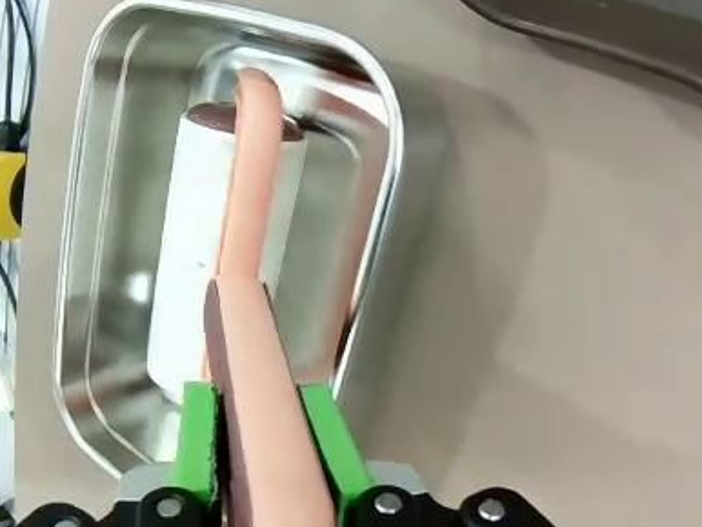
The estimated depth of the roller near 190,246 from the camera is 22 cm.
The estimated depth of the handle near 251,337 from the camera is 15 cm.
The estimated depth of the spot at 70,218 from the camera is 23 cm.
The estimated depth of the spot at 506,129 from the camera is 20 cm.
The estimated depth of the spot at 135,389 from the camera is 28 cm.
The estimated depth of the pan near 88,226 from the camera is 24 cm.
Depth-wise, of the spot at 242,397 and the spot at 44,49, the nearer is the spot at 242,397.
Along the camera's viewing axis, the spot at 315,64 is 23 cm out.
